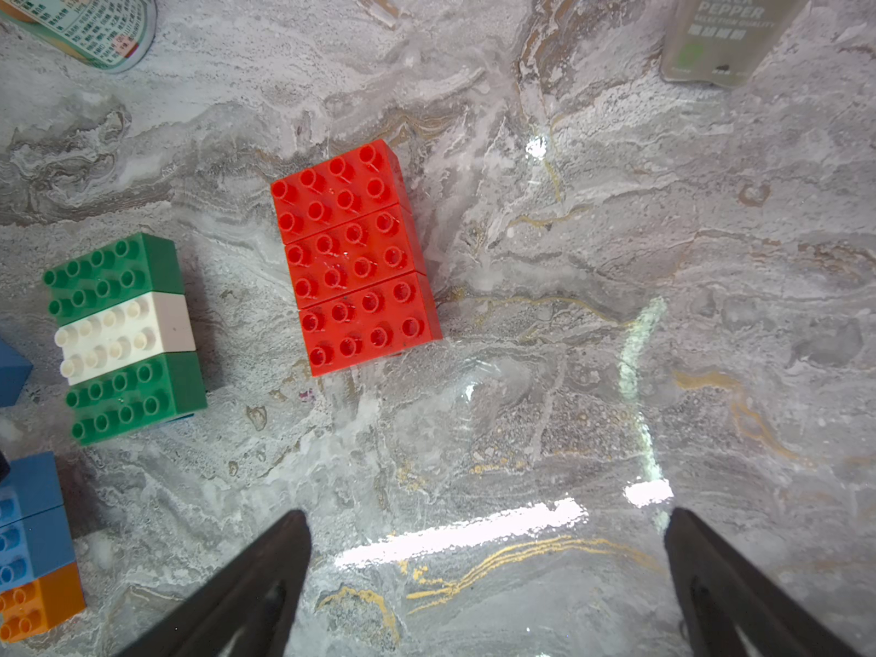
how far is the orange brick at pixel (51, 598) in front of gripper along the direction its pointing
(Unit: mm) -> 60 mm
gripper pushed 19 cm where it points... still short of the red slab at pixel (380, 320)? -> No
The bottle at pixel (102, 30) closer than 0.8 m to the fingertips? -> Yes
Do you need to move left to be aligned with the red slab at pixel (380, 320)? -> Yes
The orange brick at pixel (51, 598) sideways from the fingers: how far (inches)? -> Left: 9.9 in
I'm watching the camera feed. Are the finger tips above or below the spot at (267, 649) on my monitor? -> Above
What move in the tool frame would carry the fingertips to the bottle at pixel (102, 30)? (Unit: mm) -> Left: 240 mm, then up: 136 mm, then forward: 215 mm
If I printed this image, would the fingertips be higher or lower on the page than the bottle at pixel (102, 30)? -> Lower
